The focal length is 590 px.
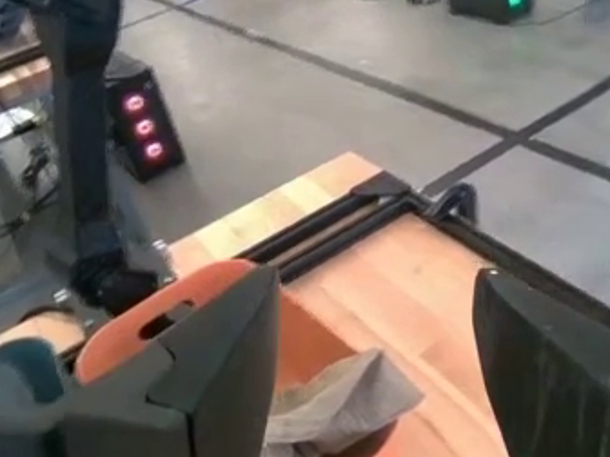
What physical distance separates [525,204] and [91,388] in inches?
85.09

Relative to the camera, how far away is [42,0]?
485mm

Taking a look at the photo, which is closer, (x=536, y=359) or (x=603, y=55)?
(x=536, y=359)

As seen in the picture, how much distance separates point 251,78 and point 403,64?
937 millimetres

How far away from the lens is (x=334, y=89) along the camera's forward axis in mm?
3166

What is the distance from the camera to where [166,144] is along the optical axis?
2876 millimetres

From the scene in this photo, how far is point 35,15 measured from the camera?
0.524m

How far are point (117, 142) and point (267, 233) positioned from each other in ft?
7.179

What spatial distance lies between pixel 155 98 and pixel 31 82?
3.458 ft

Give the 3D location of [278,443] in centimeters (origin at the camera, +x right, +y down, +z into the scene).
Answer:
(-1.6, 13.0, 36.3)

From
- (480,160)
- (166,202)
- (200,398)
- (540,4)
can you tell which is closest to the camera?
(200,398)

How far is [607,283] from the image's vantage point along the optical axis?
170.4 centimetres

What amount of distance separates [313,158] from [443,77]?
87.3 cm

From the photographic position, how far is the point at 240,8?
4.715m

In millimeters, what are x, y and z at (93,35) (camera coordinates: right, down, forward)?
(-188, -173, 527)

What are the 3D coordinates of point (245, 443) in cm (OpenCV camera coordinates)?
(-0.9, 3.2, 9.0)

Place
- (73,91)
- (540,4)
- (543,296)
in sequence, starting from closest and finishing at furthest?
1. (543,296)
2. (73,91)
3. (540,4)

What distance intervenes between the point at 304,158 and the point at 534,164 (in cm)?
99.3

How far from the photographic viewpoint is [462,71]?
9.819ft

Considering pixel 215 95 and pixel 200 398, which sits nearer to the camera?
pixel 200 398

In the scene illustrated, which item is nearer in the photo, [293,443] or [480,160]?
[293,443]

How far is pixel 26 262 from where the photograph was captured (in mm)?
2293

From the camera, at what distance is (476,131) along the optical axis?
2.526m
